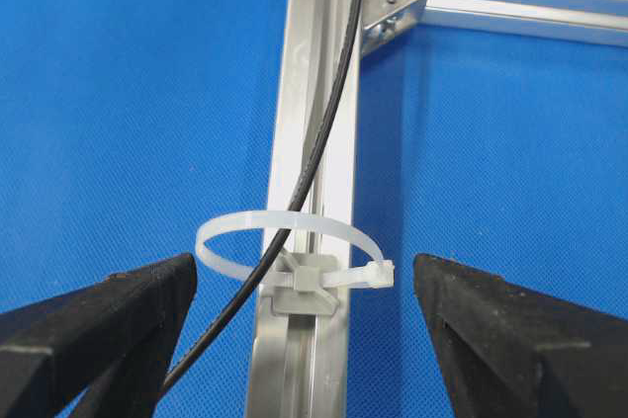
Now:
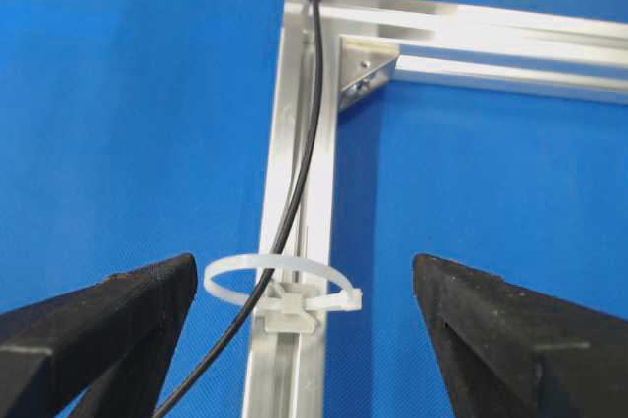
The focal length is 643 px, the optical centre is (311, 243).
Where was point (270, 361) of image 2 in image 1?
[280, 348]
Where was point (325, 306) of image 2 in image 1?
[348, 283]
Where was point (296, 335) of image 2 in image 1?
[312, 317]
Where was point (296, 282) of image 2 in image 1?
[311, 252]
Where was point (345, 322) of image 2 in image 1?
[373, 302]
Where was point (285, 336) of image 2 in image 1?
[298, 318]
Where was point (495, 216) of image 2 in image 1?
[544, 181]
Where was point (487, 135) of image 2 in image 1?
[532, 88]
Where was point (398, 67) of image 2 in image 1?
[428, 7]
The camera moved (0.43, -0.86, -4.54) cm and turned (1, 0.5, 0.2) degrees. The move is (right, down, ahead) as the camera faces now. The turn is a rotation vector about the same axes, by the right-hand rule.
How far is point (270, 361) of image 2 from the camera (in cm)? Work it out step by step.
Same point in image 1: (280, 348)
Lens distortion: small
Corrected for the turn = (280, 348) rotated by (-1, -0.5, -0.2) degrees = (275, 360)
Disparity in x = 275 - 270 = 5 px, too small to triangulate
Depth: about 24.2 cm
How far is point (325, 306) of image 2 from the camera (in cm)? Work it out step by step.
Same point in image 1: (348, 283)
Lens distortion: small
Corrected for the turn = (348, 283) rotated by (-1, -0.5, -0.2) degrees = (343, 294)
Disparity in x = 343 - 325 = 18 px
Pixels from centre = 343 - 311 = 32 px
Depth = (focal length * move right - pixels from centre * move ahead) / disparity = (643 * 0.43 - 32 * (-4.54)) / 18 = (276.49 - (-145.28)) / 18 = 421.77 / 18 = 23.4 cm
